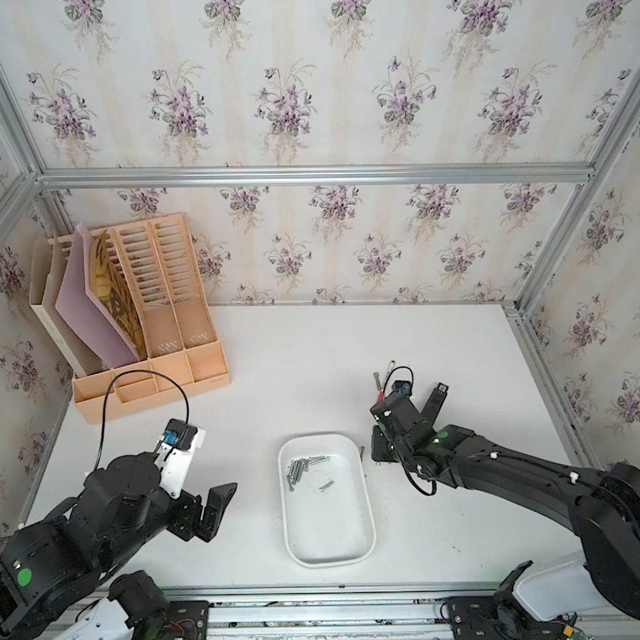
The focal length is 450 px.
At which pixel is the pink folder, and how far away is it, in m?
(71, 297), 0.839 m
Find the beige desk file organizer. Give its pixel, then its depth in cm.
(150, 272), 111.2 cm
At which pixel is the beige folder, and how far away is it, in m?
(49, 256), 0.886 m
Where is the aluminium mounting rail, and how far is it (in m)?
(288, 625), 0.758 m
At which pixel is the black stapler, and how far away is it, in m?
(431, 410), 0.988 m
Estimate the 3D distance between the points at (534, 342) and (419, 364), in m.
0.361
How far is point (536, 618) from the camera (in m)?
0.626
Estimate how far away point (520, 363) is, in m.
1.114
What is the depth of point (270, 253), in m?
1.156
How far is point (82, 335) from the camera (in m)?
0.887
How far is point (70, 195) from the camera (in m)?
1.027
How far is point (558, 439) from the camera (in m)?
0.977
